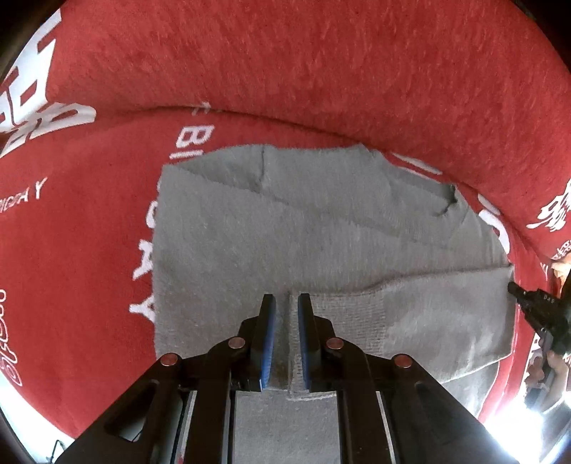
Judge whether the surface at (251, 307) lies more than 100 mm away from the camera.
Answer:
yes
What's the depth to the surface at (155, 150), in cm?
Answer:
16.1
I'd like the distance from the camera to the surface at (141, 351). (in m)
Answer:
0.123
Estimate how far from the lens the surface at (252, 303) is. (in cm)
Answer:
13.8
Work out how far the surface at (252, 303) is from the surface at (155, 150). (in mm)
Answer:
159
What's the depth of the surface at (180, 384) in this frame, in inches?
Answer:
2.4
